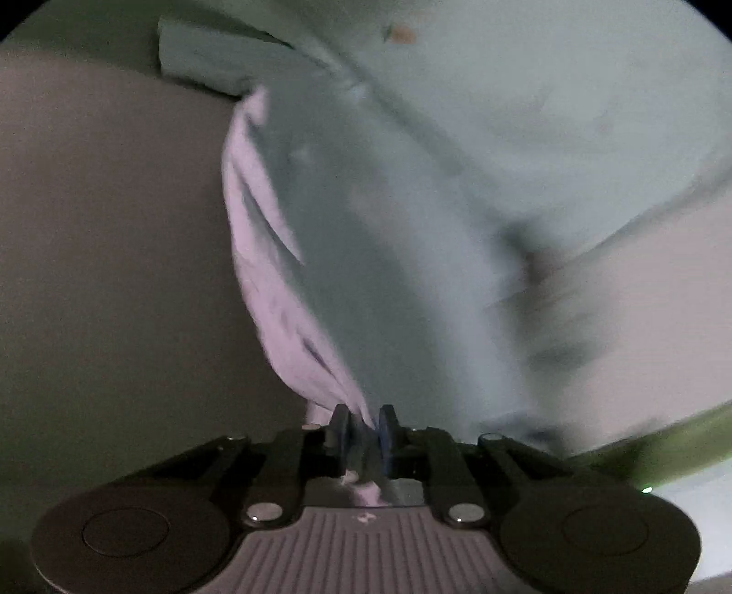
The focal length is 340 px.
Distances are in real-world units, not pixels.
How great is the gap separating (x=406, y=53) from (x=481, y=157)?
0.956 ft

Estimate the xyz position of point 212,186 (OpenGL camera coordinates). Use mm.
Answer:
(-126, 107, -246)

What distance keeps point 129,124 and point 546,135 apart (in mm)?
727

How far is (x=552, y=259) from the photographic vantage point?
0.90 m

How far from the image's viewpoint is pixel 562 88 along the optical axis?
1.518 ft

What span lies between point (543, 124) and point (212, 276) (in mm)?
686

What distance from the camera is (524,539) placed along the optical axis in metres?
0.05

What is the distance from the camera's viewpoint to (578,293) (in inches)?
31.76

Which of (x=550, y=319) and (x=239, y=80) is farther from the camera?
(x=550, y=319)

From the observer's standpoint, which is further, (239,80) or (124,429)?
(239,80)

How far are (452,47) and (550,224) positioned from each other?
0.56 meters

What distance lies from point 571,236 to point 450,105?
0.55 metres

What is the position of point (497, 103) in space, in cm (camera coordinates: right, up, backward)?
(25.9, 41.4, -52.8)

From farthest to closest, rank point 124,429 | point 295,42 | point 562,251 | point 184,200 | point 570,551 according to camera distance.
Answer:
point 562,251
point 295,42
point 184,200
point 124,429
point 570,551

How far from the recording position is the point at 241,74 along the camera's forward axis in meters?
0.30

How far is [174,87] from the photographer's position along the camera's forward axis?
241 millimetres

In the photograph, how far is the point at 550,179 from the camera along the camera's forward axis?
2.223 feet

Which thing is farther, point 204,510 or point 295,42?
point 295,42

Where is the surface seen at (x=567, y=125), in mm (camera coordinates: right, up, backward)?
(427, 400, -537)

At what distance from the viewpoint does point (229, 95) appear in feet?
0.97

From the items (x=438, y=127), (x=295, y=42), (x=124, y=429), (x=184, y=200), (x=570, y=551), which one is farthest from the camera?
(x=438, y=127)

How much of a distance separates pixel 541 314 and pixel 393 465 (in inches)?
34.11

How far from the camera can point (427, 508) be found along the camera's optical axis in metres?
0.06
